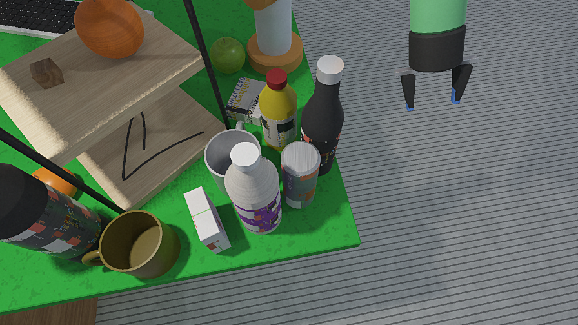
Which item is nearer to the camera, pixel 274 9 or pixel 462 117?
pixel 274 9

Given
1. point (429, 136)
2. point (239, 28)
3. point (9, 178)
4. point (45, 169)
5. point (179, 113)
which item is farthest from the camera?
point (429, 136)

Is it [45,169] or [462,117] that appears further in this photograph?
[462,117]

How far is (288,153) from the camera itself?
393mm

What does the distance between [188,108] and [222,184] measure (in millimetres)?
203

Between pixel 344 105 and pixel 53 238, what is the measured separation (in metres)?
1.456

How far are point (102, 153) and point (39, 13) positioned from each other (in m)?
0.469

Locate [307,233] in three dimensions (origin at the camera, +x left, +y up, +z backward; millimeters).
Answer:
(-29, -114, -478)

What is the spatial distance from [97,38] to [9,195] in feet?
0.637

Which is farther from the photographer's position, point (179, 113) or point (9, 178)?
point (179, 113)

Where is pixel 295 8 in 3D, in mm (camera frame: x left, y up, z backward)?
(-42, 1045, -2027)

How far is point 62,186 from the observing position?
18.52 inches

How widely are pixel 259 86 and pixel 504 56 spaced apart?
1.884 metres

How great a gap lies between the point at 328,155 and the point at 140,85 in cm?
27.8

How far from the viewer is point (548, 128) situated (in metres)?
1.554

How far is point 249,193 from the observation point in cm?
34.3

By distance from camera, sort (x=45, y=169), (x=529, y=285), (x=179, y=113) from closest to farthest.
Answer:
(x=45, y=169) < (x=179, y=113) < (x=529, y=285)

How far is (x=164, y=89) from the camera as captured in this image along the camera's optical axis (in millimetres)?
388

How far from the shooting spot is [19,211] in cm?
31.4

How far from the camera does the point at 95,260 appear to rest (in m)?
0.427

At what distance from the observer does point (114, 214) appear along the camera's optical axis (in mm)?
495

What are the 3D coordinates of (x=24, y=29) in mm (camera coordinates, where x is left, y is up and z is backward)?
(614, 308, -692)

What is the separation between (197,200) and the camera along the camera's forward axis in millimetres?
412
